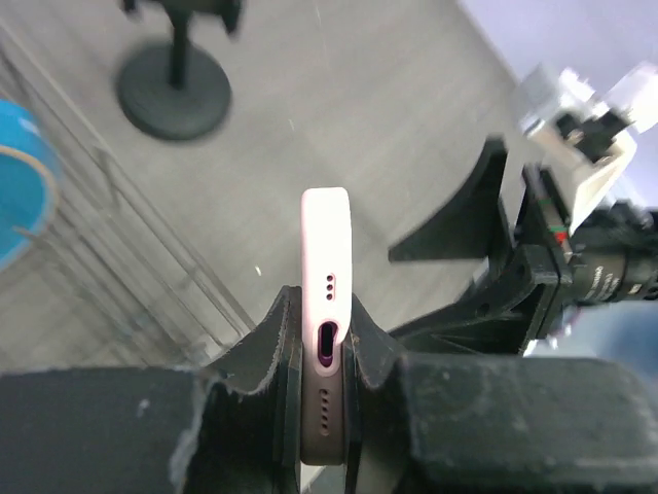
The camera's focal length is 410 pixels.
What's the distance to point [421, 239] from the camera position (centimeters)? 30.9 centimeters
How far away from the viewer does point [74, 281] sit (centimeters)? 34.9 centimeters
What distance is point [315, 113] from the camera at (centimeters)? 47.6 centimeters
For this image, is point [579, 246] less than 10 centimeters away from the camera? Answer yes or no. no
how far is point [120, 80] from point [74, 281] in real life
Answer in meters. 0.193 meters
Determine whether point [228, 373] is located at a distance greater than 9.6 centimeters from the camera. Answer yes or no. no
